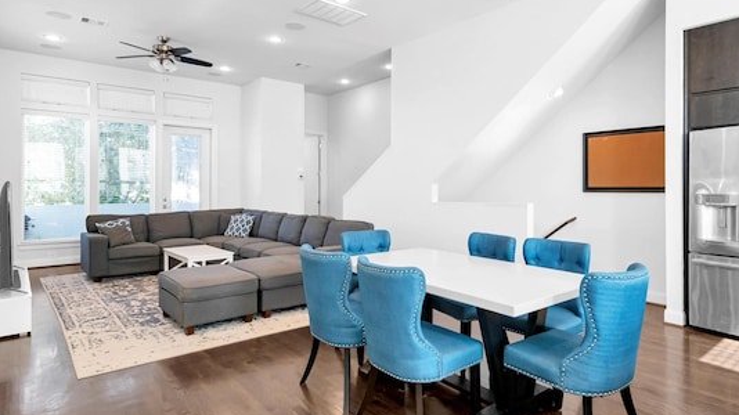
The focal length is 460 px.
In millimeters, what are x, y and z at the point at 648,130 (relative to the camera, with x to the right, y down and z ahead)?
(3067, -844, 4889)

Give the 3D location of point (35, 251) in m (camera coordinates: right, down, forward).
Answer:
(-5.10, 0.67, 7.39)

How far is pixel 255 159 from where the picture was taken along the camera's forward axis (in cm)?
869

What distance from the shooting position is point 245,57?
23.5 ft

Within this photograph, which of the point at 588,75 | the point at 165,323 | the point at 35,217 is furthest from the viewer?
the point at 35,217

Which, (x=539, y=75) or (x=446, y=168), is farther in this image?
(x=446, y=168)

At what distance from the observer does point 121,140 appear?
8.07m

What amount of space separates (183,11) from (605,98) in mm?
4974

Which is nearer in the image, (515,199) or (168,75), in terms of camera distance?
(515,199)

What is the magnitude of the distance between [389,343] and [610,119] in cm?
446

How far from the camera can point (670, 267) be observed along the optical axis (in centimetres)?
404

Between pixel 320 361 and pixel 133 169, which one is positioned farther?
pixel 133 169

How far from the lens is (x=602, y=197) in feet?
17.6

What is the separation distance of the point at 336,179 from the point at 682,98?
6.81 meters

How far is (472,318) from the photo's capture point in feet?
9.68

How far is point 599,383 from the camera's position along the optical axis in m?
1.90

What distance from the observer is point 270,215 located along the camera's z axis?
7490 millimetres

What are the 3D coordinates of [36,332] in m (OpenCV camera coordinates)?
(-2.82, 1.07, 4.11)

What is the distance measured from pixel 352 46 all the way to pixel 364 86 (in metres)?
2.50

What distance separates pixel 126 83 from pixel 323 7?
455 cm

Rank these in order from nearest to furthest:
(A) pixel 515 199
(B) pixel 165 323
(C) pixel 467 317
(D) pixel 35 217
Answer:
(C) pixel 467 317 < (B) pixel 165 323 < (A) pixel 515 199 < (D) pixel 35 217

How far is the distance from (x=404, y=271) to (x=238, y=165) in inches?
303

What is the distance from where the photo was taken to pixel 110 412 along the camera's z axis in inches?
104
